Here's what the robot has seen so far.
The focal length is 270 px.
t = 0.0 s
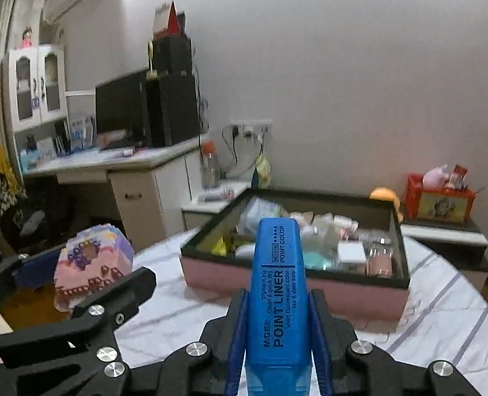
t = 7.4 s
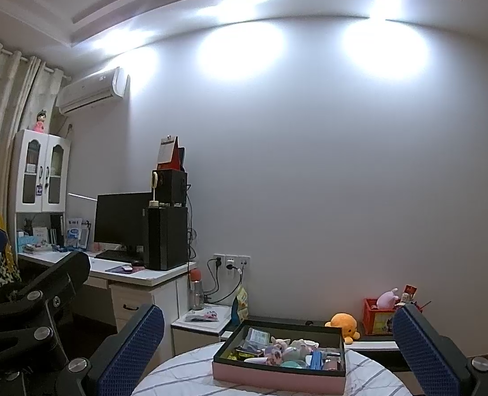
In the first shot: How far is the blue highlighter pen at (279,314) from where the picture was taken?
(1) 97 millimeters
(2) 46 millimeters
1
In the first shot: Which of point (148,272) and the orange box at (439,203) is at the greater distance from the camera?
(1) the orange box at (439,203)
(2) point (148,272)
1
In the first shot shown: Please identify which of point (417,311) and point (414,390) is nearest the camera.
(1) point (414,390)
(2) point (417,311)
1
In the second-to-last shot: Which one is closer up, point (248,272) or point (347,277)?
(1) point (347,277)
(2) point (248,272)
1
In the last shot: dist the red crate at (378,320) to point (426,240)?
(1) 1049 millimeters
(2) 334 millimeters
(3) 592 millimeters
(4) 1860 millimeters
3
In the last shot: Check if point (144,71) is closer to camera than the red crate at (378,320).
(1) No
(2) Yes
1
